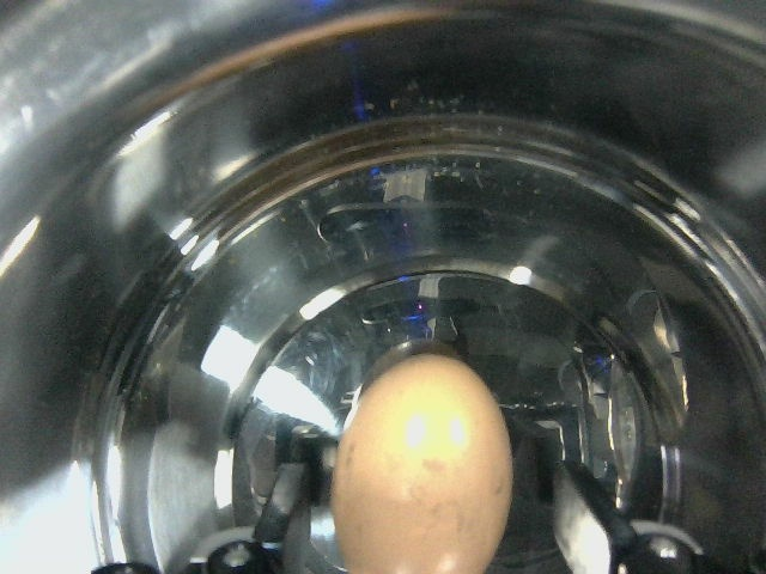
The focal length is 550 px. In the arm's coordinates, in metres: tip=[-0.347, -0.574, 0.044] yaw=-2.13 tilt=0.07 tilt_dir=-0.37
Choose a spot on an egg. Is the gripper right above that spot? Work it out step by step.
Egg: pixel (424, 471)
Spot straight below the gripper: (429, 487)
Error right in the image ≈ -0.004 m
Error up in the image ≈ 0.019 m
Image right, in the arm's axes = (cos(yaw), sin(yaw)) = (cos(-2.13), sin(-2.13)) = (-0.531, -0.848)
Image up, in the arm's axes = (-sin(yaw), cos(yaw)) = (0.848, -0.531)
Move = error right × image right + error up × image up = -0.004 × (-0.531, -0.848) + 0.019 × (0.848, -0.531) = (0.018, -0.007) m
New position = tip + move = (-0.347, -0.574) + (0.018, -0.007) = (-0.329, -0.581) m
Distance to move = √(0.018² + (-0.007)²) = 0.019 m
Lined up (within 0.02 m)? 0.019 < 0.02, so yes
